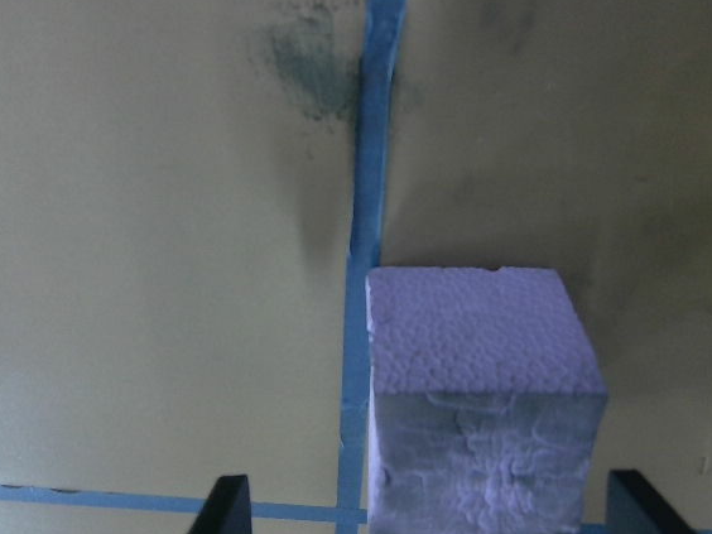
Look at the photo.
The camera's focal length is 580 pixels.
Please report the distance between the lens and the spot at pixel (648, 188).
Options: 17 cm | 34 cm | 8 cm
17 cm
Please compute the straight-line distance between the spot at pixel (448, 23) and the spot at pixel (6, 232).
Options: 15 cm | 32 cm | 67 cm
15 cm
What's the distance from my viewpoint to the spot at pixel (116, 446)?
Options: 49 cm | 222 cm | 105 cm | 23 cm
23 cm
Estimate, in the real 3D scene, the distance from the spot at pixel (648, 188) to the spot at pixel (58, 140).
Options: 17 cm | 128 cm | 66 cm | 33 cm
17 cm
distance from the spot at pixel (577, 47) to the spot at pixel (293, 220)?
Options: 9 cm | 39 cm | 19 cm | 5 cm
9 cm
Which is the more distant of the spot at pixel (293, 220) and the spot at pixel (577, 47)?
Options: the spot at pixel (293, 220) | the spot at pixel (577, 47)
the spot at pixel (293, 220)
Say how much deeper the spot at pixel (58, 140) sits than the spot at pixel (448, 23).
2 cm.
